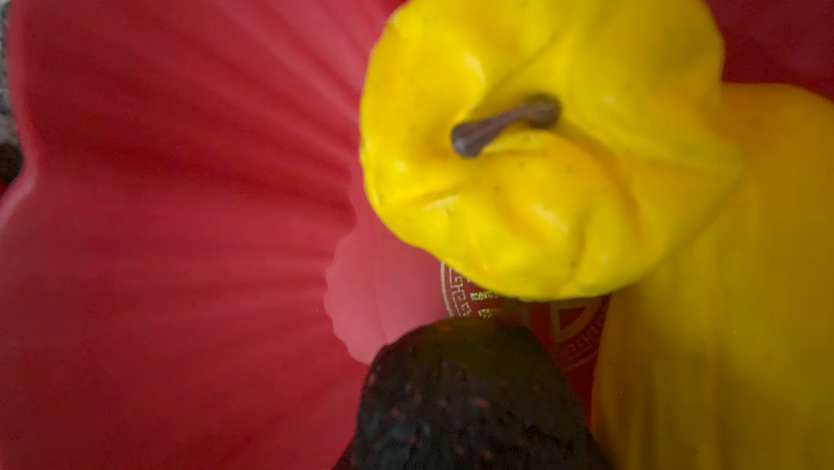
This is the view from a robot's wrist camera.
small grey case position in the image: not in view
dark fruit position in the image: x=468, y=438
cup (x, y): not found
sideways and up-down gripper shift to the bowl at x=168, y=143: left: 7.6 cm, up: 6.1 cm
